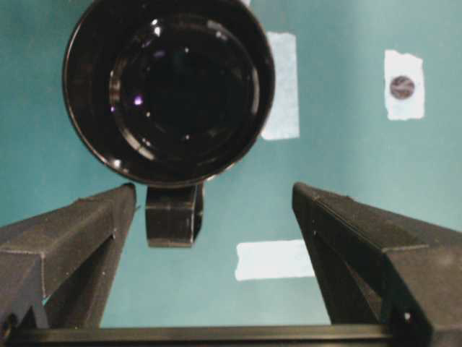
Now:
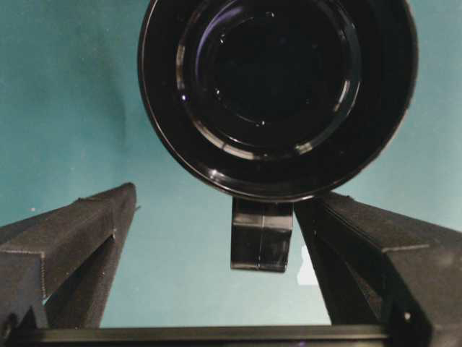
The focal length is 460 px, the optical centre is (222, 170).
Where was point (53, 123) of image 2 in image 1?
[18, 151]
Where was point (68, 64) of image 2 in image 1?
[30, 102]
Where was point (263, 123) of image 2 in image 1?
[187, 137]
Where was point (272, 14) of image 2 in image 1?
[186, 49]
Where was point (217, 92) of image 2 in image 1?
[148, 114]
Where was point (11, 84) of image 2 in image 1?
out of view
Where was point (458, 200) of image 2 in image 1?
[367, 195]
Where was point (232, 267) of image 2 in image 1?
[148, 244]
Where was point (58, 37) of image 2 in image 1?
[21, 80]
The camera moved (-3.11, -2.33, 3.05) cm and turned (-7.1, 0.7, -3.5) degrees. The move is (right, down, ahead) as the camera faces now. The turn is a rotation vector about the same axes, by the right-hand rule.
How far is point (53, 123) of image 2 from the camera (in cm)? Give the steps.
Same point in image 1: (18, 151)
Lens distortion: small
Corrected for the turn = (18, 151) rotated by (7.1, -0.7, 3.5) degrees = (12, 80)
Shift in y = 80 - 123 = -43 px
Pixels from centre = 80 - 170 = -90 px
Depth = (focal length * move down - pixels from centre * move ahead) / shift = (460 * (-2.33) - (-90) * 3.05) / (-43) = (-1071.8 - (-274.5)) / (-43) = -797.3 / (-43) = 18.5 cm
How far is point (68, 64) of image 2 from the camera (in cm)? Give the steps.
Same point in image 1: (30, 102)
Lens distortion: small
Corrected for the turn = (30, 102) rotated by (7.1, -0.7, 3.5) degrees = (24, 30)
Shift in x = 24 - 68 = -44 px
Pixels from centre = 24 - 222 = -198 px
Depth = (focal length * move right - pixels from centre * move ahead) / shift = (460 * (-3.11) - (-198) * 3.05) / (-44) = (-1430.6 - (-603.9)) / (-44) = -826.7 / (-44) = 18.8 cm
